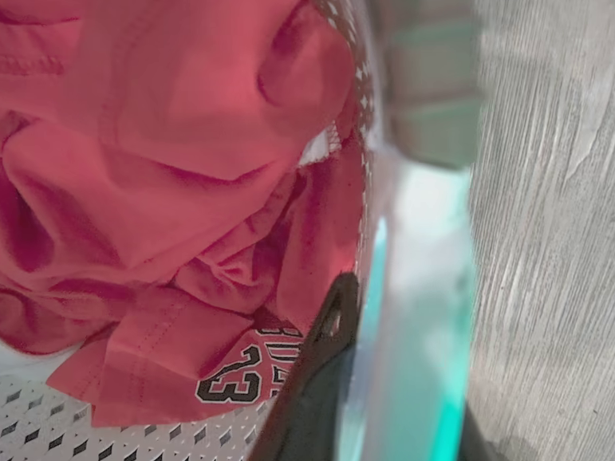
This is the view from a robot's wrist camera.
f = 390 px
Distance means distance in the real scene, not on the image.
The distance separating the spot at pixel 139,243 and the spot at pixel 65,334 is roughly 0.098 meters.
The spot at pixel 139,243 has a depth from the camera of 0.180 meters.
Looking at the spot at pixel 65,334 and the spot at pixel 283,277, the one further back is the spot at pixel 65,334.
